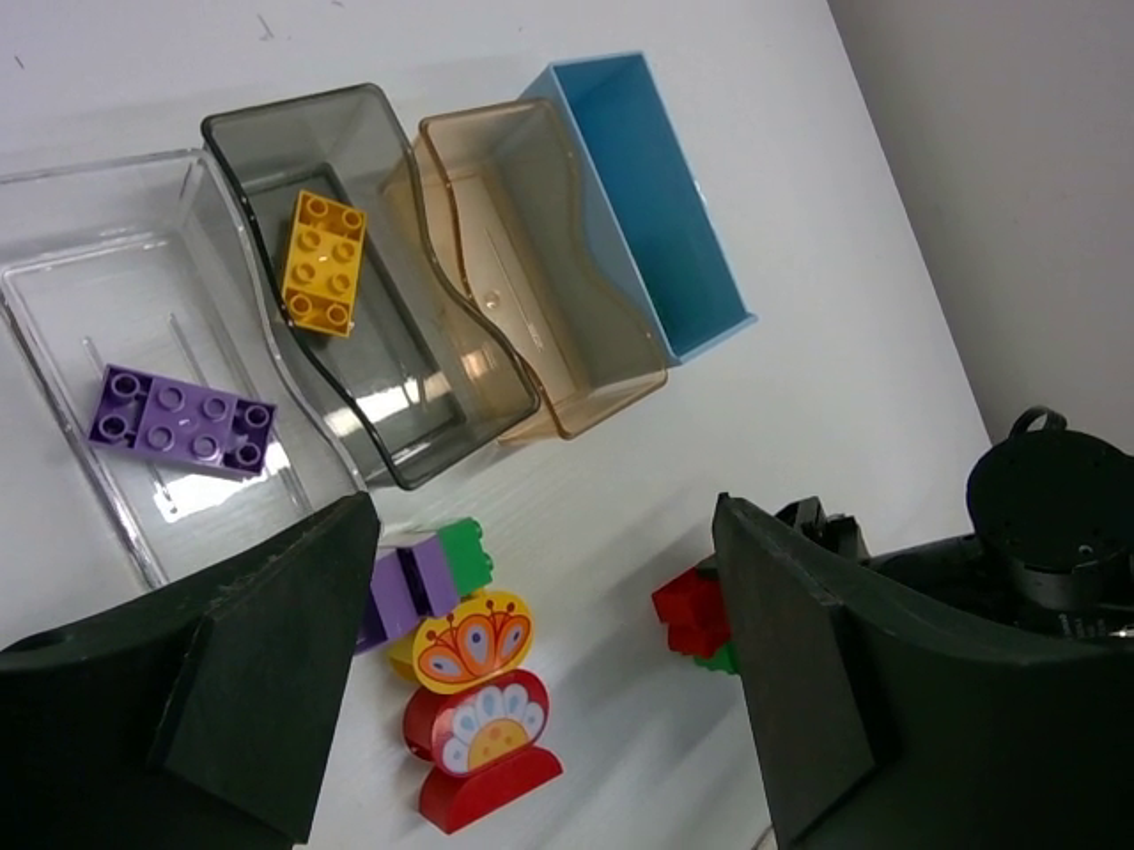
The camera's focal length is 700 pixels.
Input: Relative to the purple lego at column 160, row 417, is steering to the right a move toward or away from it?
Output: Away from.
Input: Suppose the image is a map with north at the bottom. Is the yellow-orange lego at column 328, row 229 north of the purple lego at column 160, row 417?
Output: No.
